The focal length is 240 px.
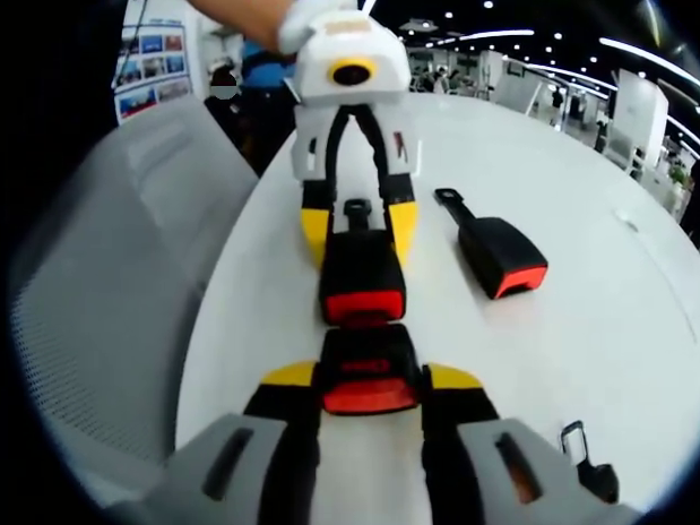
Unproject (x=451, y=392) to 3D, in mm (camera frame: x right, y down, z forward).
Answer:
(39, 51, 77)

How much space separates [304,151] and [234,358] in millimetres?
158

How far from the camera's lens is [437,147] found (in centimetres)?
38.5

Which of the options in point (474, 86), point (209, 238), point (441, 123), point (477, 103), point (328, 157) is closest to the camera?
point (328, 157)

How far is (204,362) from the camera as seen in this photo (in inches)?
5.57

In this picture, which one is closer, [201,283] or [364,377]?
[364,377]

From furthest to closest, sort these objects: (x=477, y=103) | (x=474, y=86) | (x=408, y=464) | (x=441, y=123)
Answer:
(x=474, y=86) > (x=477, y=103) > (x=441, y=123) > (x=408, y=464)

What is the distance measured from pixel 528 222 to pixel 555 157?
413 mm

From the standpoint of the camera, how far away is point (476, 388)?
0.248ft

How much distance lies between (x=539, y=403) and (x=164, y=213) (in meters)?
0.350

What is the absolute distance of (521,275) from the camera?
13.2 centimetres

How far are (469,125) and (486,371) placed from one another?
26.69 inches

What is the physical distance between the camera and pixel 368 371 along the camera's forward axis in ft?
0.337

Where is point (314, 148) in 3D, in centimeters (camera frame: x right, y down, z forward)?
(-2.8, -8.6, 16.7)

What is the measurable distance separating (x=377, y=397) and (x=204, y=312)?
15.9cm

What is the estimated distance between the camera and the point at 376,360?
0.348 feet

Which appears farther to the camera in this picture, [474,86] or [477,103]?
[474,86]

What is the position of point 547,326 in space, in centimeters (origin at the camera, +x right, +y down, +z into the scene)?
(14.2, 4.7, 12.5)

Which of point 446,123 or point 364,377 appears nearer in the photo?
point 364,377

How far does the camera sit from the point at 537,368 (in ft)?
0.350

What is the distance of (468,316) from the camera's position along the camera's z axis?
0.145 meters

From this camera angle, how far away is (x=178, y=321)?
0.175 m

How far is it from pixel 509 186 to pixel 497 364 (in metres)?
0.265
